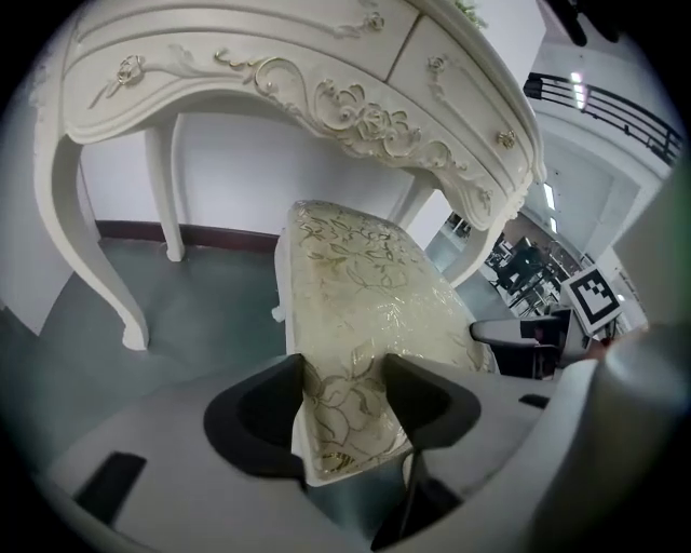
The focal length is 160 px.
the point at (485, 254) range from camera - 388 millimeters
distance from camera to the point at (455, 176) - 204 millimeters
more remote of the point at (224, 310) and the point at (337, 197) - the point at (337, 197)
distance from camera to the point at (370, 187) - 640 millimeters
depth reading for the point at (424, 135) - 156 millimeters
